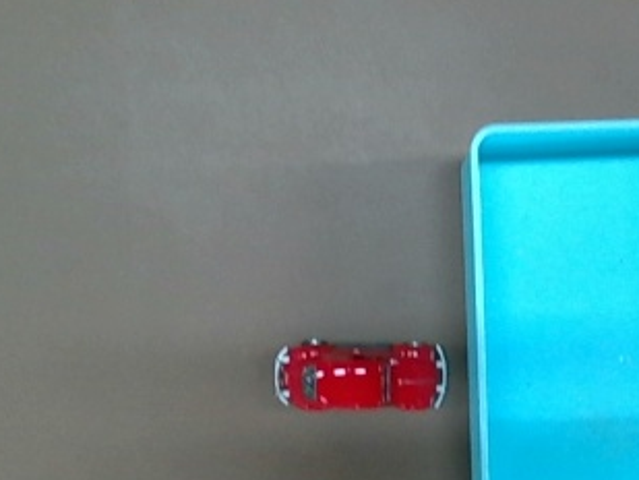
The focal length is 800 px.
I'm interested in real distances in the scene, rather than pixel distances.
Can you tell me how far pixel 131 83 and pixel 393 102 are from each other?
17.8cm

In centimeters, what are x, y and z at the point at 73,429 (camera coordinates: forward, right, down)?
(56.7, -17.3, 13.4)

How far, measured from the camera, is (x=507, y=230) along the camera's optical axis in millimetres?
553

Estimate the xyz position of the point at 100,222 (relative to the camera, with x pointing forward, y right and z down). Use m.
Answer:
(0.563, -0.150, -0.011)

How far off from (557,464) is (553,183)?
20.1 centimetres

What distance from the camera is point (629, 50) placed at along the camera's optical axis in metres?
0.55

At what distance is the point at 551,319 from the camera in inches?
21.80

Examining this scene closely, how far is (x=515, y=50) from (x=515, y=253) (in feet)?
0.45

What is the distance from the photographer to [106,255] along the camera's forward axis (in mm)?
563

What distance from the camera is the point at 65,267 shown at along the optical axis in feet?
1.85

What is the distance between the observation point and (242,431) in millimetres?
564

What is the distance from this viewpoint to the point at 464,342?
21.97 inches

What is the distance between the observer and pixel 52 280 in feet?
1.85

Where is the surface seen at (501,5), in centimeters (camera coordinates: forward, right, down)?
(55.0, 12.4, -15.9)

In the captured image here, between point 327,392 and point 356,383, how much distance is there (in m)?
0.02

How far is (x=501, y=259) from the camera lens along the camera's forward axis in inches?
21.81

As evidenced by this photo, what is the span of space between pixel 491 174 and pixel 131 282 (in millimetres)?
260

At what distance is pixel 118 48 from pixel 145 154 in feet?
0.24
